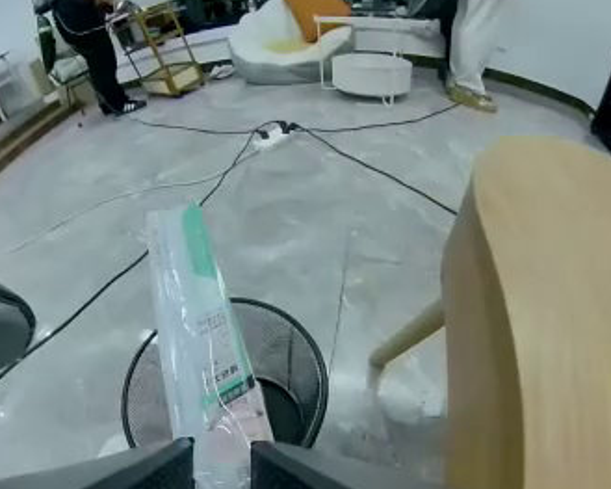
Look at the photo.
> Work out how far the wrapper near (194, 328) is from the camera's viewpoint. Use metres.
0.12
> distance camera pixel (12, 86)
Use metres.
2.15
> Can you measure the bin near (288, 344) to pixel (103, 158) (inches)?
64
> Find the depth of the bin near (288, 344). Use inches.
14
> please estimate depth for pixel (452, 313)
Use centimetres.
24
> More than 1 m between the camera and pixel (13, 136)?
Yes.
